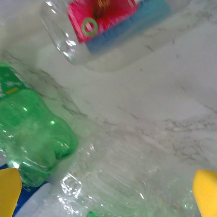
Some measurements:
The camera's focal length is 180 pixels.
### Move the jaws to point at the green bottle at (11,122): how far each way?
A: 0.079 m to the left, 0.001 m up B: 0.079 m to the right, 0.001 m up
A: 0.079 m to the left, 0.001 m up

